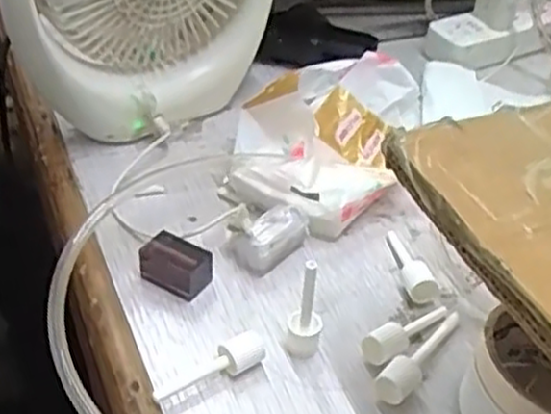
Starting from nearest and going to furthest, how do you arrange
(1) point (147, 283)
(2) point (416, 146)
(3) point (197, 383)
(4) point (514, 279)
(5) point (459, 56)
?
(4) point (514, 279) < (2) point (416, 146) < (3) point (197, 383) < (1) point (147, 283) < (5) point (459, 56)

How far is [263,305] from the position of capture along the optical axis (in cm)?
45.5

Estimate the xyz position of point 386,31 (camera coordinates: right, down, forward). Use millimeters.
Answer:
(107, -170, 727)

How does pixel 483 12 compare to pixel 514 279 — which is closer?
pixel 514 279

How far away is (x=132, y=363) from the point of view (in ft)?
1.335

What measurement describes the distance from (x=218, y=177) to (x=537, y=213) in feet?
0.900

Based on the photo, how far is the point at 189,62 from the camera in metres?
0.597

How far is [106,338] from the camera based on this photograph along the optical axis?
1.367ft

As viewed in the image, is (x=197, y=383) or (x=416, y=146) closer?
(x=416, y=146)

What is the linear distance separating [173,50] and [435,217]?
329 mm

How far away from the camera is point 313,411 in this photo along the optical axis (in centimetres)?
39.7

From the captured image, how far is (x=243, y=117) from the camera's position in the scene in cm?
55.0

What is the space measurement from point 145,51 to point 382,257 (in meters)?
0.236

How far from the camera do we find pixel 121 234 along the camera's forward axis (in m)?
0.492

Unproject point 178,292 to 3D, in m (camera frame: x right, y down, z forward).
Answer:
(-0.058, 0.051, 0.454)

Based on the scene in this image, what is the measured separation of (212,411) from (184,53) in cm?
30.2

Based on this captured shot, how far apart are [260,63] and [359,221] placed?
0.226 meters

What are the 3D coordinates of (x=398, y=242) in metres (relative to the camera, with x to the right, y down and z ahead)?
(0.083, 0.024, 0.503)

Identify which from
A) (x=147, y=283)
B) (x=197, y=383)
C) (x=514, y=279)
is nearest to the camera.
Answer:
(x=514, y=279)

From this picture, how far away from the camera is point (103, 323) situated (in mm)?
424

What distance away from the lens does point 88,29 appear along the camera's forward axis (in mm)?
531

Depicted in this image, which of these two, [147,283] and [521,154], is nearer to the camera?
[521,154]

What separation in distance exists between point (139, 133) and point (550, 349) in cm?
38.6
